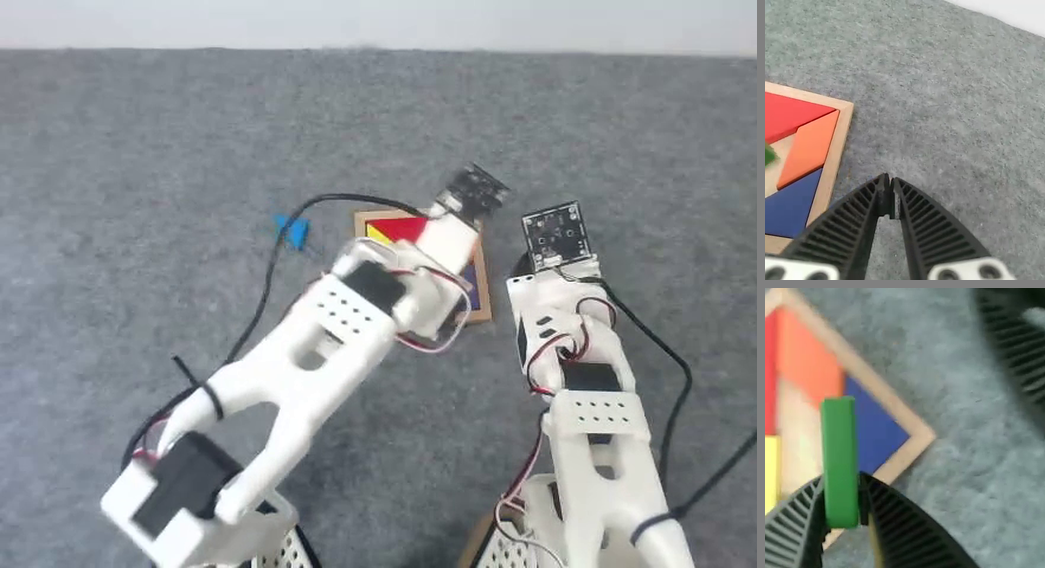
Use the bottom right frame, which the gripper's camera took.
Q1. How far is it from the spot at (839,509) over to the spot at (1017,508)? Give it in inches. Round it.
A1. 5

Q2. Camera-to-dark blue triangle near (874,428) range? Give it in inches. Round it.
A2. 7

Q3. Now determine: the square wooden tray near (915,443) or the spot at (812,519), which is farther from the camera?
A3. square wooden tray near (915,443)

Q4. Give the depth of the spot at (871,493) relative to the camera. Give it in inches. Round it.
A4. 4

